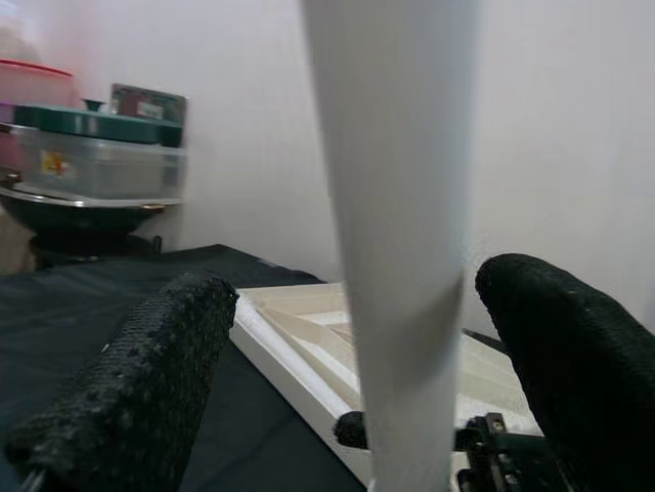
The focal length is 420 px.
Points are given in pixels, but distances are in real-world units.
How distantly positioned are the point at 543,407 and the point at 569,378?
11 mm

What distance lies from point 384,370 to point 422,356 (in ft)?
0.033

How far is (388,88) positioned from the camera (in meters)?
0.076

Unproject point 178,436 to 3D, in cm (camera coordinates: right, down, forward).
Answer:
(-2.5, 3.2, 6.8)

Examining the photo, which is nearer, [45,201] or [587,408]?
[587,408]

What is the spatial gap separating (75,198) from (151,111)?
326 mm

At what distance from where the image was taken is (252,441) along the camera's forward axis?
0.408m

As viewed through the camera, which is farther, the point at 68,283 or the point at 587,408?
the point at 68,283

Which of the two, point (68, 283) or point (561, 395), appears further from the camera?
point (68, 283)

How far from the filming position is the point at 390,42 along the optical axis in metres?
0.073

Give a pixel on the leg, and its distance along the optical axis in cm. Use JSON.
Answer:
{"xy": [394, 256], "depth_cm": 9.1}

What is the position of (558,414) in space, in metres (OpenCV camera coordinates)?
(0.040, 0.030, 0.072)

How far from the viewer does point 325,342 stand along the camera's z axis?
637mm

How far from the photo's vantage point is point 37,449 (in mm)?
51

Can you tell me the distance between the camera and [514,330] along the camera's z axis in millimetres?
86

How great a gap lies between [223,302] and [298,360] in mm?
453

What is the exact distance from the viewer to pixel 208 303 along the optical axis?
8.6 centimetres

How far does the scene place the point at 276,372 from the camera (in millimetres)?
518
